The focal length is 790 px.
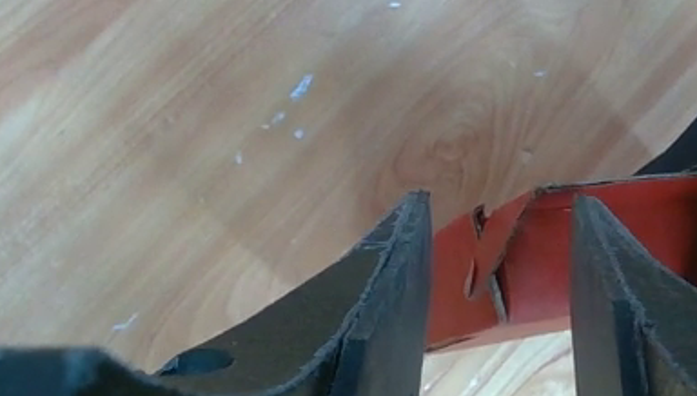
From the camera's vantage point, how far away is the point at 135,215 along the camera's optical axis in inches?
8.94

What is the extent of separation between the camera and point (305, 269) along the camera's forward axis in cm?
23.9

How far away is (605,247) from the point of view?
110 mm

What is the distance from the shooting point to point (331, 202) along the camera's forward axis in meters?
0.239

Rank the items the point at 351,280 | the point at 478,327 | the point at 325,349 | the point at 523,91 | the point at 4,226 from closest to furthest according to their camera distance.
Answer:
the point at 325,349 → the point at 351,280 → the point at 478,327 → the point at 4,226 → the point at 523,91

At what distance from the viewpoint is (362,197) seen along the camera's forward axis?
0.241 meters

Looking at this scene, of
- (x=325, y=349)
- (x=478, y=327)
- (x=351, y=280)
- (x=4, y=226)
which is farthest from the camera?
(x=4, y=226)

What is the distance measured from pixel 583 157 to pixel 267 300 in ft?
0.366

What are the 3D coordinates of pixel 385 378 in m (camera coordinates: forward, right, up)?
(0.084, 0.004, -0.018)

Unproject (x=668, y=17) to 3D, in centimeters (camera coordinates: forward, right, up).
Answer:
(26.2, 11.4, 6.4)

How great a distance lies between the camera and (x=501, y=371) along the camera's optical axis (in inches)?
10.11

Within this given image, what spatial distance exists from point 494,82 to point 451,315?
95 mm

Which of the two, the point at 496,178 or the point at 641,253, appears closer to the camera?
the point at 641,253

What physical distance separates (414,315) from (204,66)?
0.140 m

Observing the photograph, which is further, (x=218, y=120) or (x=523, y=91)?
(x=523, y=91)

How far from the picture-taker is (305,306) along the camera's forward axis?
0.314ft

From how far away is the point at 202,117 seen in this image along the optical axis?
0.229m

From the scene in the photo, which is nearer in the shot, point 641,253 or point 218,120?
point 641,253

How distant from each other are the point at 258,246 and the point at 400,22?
0.256 ft

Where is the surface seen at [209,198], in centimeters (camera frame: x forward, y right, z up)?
(23.1, -3.7, 0.0)

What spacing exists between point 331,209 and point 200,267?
3.9 cm

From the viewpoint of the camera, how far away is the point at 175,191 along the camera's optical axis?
22.9 cm
